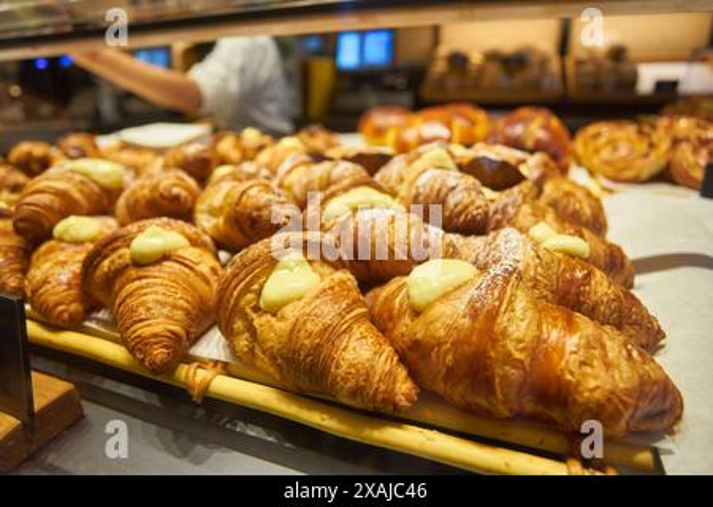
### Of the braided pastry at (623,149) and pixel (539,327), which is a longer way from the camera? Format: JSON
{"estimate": "braided pastry at (623,149)"}

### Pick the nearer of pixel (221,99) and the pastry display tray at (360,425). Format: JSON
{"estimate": "pastry display tray at (360,425)"}

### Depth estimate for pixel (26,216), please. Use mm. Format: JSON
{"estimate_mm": 540}

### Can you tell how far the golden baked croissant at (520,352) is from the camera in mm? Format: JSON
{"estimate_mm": 382}

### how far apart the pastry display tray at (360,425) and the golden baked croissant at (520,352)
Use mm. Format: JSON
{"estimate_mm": 99}

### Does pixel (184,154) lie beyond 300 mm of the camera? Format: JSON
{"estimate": true}

